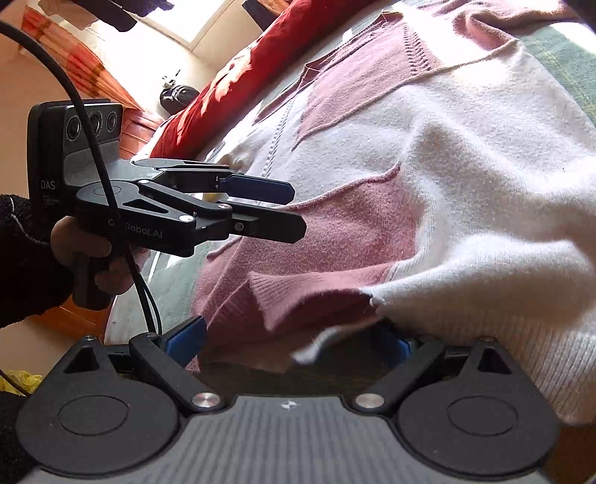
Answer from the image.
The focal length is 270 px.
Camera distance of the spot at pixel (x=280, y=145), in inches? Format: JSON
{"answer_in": 14.0}
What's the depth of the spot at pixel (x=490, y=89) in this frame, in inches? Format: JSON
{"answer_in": 5.3}
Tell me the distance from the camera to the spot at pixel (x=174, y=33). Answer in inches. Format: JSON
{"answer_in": 75.2}
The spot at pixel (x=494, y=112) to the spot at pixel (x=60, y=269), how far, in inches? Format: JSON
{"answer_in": 14.2}
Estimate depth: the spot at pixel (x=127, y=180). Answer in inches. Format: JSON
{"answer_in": 6.1}
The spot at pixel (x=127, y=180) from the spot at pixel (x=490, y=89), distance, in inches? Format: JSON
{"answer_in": 10.5}
